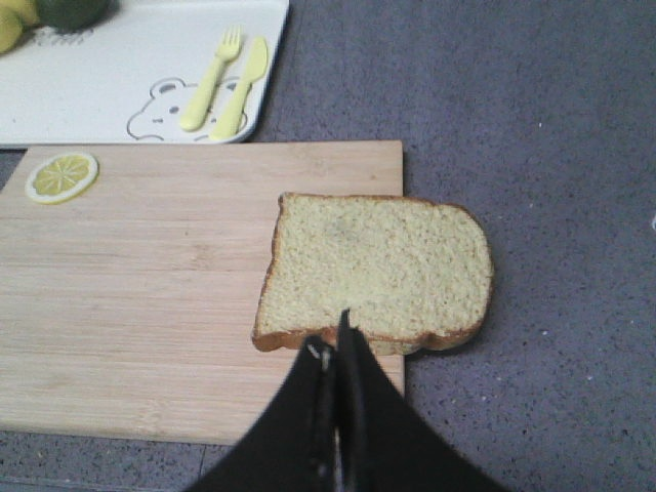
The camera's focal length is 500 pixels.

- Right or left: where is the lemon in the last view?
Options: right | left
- left
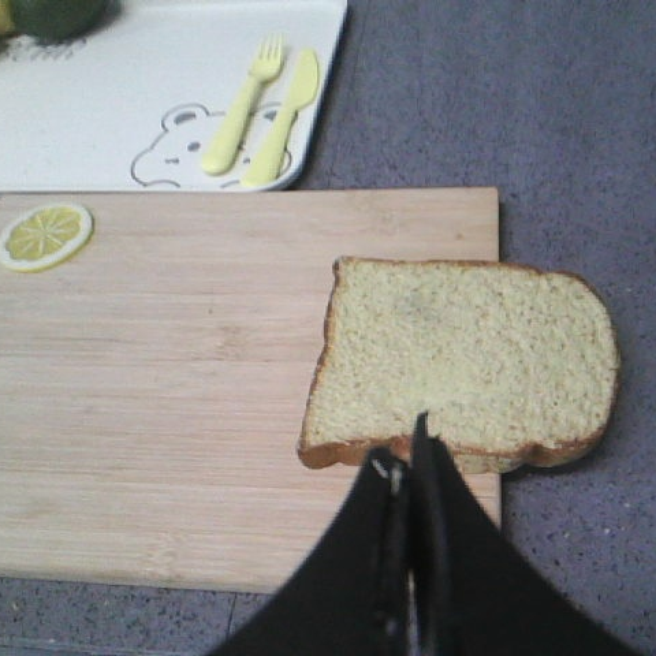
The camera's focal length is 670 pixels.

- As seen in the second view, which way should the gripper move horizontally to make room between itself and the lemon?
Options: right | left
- right
